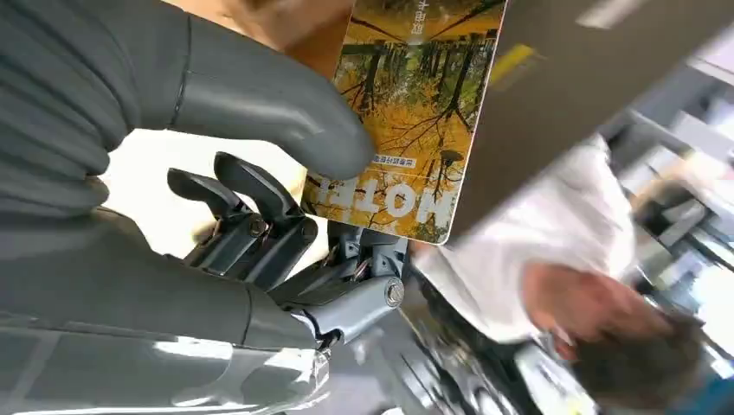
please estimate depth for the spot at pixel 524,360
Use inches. The camera is 71.2 inches from the spot at pixel 524,360.
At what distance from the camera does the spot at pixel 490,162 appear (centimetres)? Approximately 31.9 centimetres.
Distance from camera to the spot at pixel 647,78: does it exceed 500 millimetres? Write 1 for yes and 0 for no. 0
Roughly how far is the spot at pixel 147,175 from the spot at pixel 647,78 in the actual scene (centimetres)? Straight line: 46.1 centimetres.
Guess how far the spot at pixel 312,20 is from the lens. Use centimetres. I'd say 35.3 centimetres.
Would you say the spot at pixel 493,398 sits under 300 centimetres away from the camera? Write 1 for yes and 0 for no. 1
